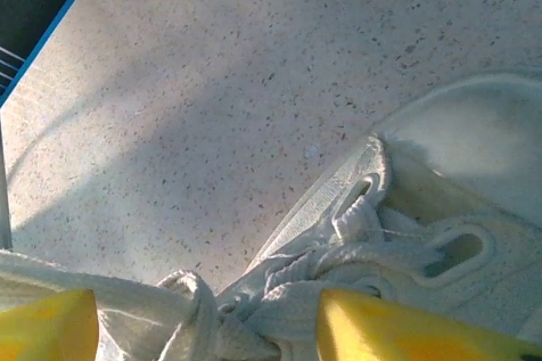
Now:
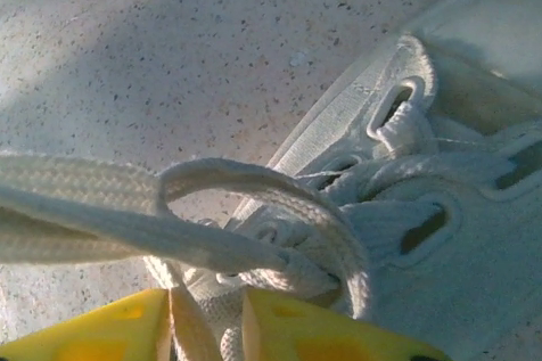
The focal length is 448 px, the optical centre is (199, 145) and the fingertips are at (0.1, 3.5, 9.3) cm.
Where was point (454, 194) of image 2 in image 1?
[388, 278]
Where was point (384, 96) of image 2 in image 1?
[350, 189]
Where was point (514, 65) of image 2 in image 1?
[449, 165]
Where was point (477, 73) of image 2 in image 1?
[423, 171]
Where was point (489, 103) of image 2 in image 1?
[436, 197]
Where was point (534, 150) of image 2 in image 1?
[462, 242]
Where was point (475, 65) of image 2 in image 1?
[421, 164]
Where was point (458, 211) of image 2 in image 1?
[391, 294]
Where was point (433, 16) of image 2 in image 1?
[394, 120]
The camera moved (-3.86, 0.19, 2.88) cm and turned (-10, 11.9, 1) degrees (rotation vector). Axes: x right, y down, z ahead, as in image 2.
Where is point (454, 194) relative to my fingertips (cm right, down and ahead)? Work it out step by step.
In image 1: (388, 278)
Lens distortion: small
With the camera's turn undone = (388, 278) rotated by (10, -11.9, -1) degrees = (283, 188)
Shift in x = 283 - 454 = -171 px
Pixels from centre = 283 - 199 = 84 px
Depth = (focal length * move right - pixels from centre * move ahead) / shift = (448 * (-3.86) - 84 * 2.88) / (-171) = (-1729.28 - 241.92) / (-171) = -1971.2 / (-171) = 11.5 cm
Right of the camera = (x - centre x) * depth / focal length = (454 - 199) * 11.5 / 448 = 6.5 cm
Down from the camera = (y - centre y) * depth / focal length = (194 - 145) * 11.5 / 448 = 1.3 cm
From the fingertips = (right, down, depth) - fingertips = (6.5, 1.3, 11.5) - (0.1, 3.5, 9.3) = (6.4, -2.2, 2.2) cm
Between the fingers? no
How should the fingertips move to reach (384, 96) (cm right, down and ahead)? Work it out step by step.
In image 1: (350, 189)
Lens distortion: small
With the camera's turn undone = (350, 189) rotated by (10, -11.9, -1) degrees = (252, 108)
Shift in x = 252 - 384 = -132 px
Pixels from centre = 252 - 199 = 53 px
Depth = (focal length * move right - pixels from centre * move ahead) / shift = (448 * (-3.86) - 53 * 2.88) / (-132) = (-1729.28 - 152.64) / (-132) = -1881.92 / (-132) = 14.3 cm
Right of the camera = (x - centre x) * depth / focal length = (384 - 199) * 14.3 / 448 = 5.9 cm
Down from the camera = (y - centre y) * depth / focal length = (96 - 145) * 14.3 / 448 = -1.6 cm
From the fingertips = (right, down, depth) - fingertips = (5.9, -1.6, 14.3) - (0.1, 3.5, 9.3) = (5.8, -5.1, 5.0) cm
Between the fingers? no
